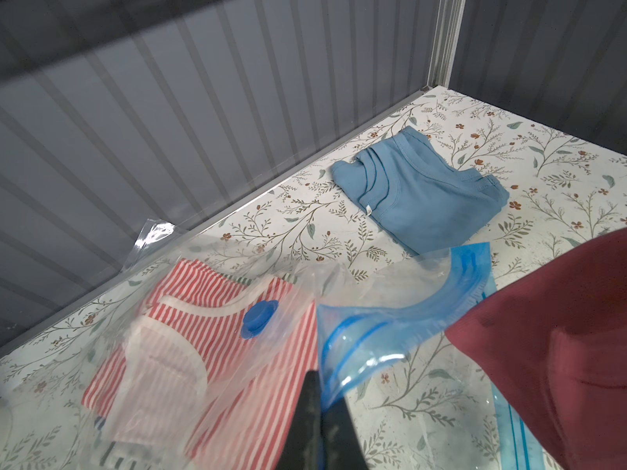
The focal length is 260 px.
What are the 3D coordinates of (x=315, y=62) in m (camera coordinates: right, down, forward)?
(0.005, -0.292, 0.473)

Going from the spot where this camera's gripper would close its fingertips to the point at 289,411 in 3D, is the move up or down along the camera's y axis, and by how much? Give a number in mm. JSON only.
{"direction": "down", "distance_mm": 117}

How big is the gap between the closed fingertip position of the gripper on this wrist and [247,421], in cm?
23.0

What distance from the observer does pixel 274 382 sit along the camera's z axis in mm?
288

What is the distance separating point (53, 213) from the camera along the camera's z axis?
15.21 inches

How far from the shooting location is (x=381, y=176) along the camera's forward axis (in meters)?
0.458

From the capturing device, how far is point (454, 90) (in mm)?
654

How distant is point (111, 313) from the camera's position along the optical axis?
42.0 cm

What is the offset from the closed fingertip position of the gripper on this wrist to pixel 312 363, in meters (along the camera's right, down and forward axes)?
(-0.003, 0.082, 0.195)

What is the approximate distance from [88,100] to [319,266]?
0.364 m

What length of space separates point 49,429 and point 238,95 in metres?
0.497

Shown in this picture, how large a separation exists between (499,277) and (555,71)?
0.411m

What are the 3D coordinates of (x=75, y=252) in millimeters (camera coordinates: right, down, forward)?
(-382, 27, 433)

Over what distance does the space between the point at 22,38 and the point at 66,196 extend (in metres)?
0.178

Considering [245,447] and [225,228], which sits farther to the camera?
[225,228]

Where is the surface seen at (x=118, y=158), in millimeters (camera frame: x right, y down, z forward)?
(-285, -105, 393)

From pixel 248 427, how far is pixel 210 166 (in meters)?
0.380

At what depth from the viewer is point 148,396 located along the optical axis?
31.1cm

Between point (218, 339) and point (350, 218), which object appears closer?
point (218, 339)

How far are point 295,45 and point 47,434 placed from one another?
0.616 metres

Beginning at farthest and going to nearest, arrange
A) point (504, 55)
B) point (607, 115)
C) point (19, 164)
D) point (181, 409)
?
point (504, 55)
point (607, 115)
point (19, 164)
point (181, 409)

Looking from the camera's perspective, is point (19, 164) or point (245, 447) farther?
point (19, 164)

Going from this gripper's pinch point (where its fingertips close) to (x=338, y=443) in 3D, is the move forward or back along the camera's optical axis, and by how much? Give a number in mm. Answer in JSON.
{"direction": "back", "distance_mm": 31}

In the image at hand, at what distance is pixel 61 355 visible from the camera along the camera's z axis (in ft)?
1.294

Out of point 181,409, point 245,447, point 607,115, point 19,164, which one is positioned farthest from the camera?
point 607,115

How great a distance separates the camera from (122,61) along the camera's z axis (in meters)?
0.338

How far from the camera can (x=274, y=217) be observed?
1.568 ft
